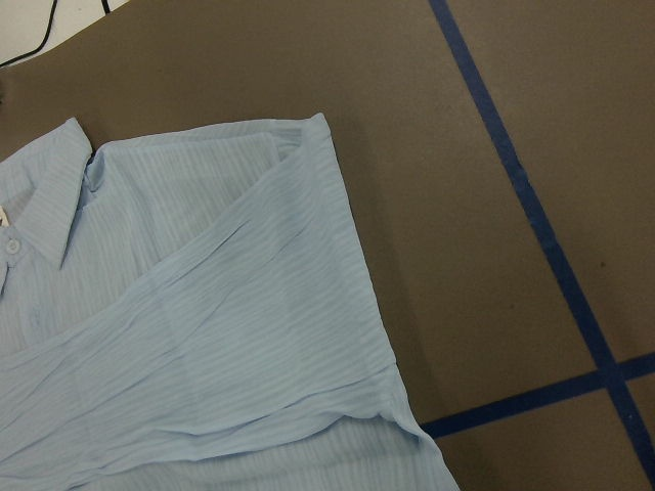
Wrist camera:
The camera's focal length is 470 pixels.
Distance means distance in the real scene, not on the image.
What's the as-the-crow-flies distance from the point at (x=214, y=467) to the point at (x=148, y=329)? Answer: 109 mm
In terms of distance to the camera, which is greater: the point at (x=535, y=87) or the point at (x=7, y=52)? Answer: the point at (x=7, y=52)
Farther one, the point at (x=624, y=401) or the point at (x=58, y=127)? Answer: the point at (x=58, y=127)
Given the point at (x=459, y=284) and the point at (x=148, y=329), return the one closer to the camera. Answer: the point at (x=459, y=284)
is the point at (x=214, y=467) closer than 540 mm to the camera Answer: yes
